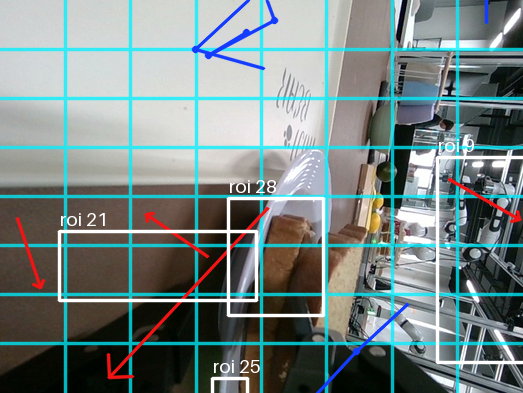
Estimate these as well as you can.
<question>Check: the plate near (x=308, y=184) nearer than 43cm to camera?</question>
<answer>yes</answer>
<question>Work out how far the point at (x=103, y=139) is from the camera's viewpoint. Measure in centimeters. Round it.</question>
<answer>about 10cm</answer>
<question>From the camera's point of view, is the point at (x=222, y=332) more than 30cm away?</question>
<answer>no</answer>
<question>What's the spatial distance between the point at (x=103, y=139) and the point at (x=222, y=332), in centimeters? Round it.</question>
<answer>about 10cm</answer>
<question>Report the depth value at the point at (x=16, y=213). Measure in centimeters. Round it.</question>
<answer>about 8cm</answer>
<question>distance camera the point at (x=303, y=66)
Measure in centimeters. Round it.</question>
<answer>about 27cm</answer>
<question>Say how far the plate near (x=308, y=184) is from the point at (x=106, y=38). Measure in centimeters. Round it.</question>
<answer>about 18cm</answer>
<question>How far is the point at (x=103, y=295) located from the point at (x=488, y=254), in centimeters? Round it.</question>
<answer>about 266cm</answer>
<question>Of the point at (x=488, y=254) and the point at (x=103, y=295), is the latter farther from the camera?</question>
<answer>no</answer>
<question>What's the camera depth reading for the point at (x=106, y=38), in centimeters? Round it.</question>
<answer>about 10cm</answer>
